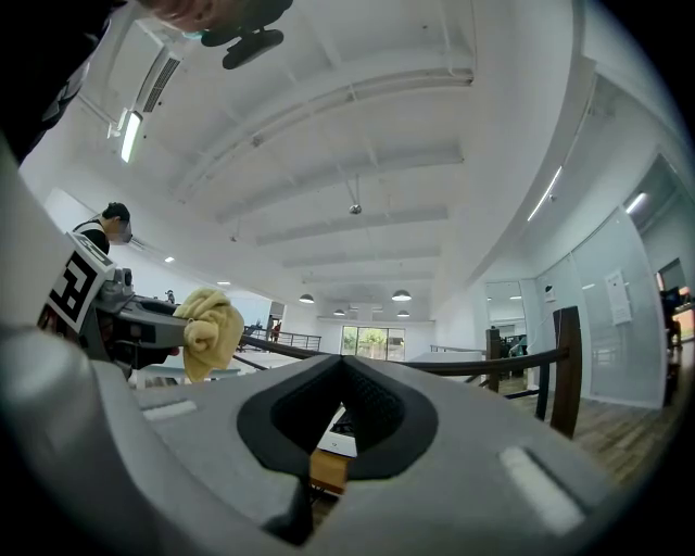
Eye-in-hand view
Operator: Okay, the surface at (286, 328) versus the surface at (453, 253): which one's closer to the camera?
Robot: the surface at (453, 253)
Operator: i need the depth for the surface at (261, 153)
Robot: 2.17 m
Operator: Depth to the surface at (358, 281), please.
Robot: 5.96 m
Operator: How much is the distance from the surface at (261, 153) to the surface at (388, 338)?
Robot: 6.75 m
